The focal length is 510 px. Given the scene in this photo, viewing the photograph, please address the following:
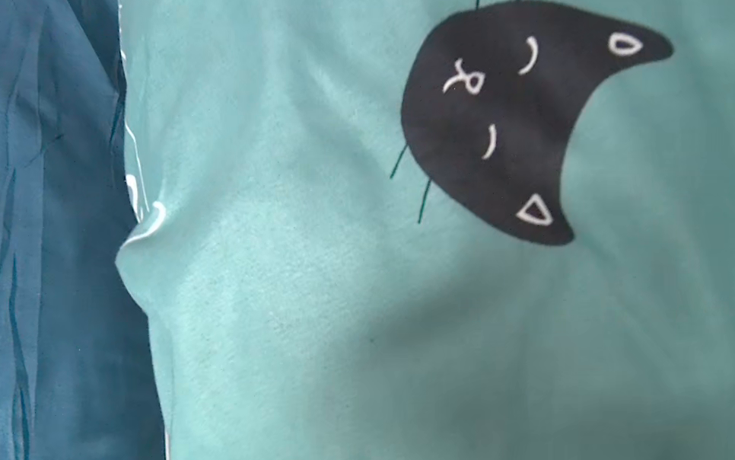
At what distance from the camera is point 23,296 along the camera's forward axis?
0.23 m

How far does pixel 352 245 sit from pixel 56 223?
18.5 centimetres

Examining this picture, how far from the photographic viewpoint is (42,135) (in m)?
0.28

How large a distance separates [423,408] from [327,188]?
0.209 ft

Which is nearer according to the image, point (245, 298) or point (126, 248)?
point (245, 298)

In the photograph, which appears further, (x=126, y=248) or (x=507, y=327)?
(x=126, y=248)

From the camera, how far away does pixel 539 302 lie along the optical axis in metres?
0.14

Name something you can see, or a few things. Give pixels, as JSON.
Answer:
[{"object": "teal pillowcase", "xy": [657, 373]}]

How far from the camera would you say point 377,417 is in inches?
5.26

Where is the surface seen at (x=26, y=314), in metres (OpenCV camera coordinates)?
(-0.159, 0.037, 0.230)

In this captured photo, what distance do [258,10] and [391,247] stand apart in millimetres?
85

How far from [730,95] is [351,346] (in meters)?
0.11

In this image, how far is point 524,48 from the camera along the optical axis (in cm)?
14.8

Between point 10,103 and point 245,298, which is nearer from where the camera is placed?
point 245,298

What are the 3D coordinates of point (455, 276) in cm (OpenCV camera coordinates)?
(2.3, 1.2, 13.7)

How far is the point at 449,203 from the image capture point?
0.14m

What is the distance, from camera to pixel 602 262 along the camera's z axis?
0.13 m

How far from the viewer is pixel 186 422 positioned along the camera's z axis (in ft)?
0.49
